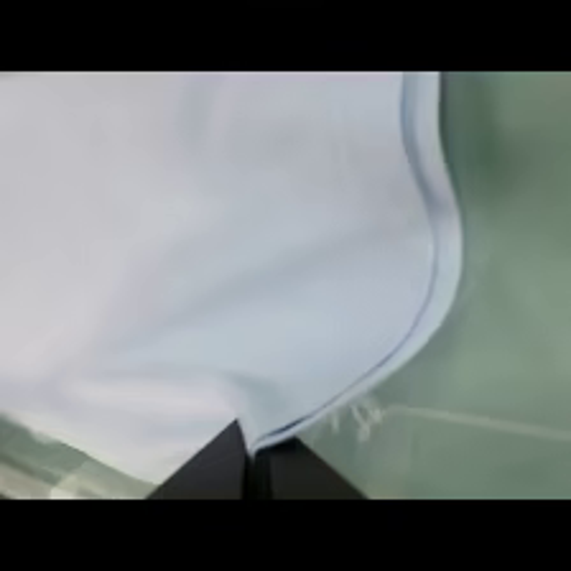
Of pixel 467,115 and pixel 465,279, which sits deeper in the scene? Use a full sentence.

Between pixel 467,115 and pixel 465,279, the one lying at greater depth is pixel 465,279.

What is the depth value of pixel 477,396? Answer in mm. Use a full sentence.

Pixel 477,396 lies at roughly 192 millimetres from the camera.

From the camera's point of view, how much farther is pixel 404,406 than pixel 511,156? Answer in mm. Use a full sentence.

From the viewpoint, pixel 404,406 is farther than pixel 511,156 by approximately 69 millimetres.

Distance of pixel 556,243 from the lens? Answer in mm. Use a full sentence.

The camera's distance to pixel 556,243 comes out to 149 millimetres.

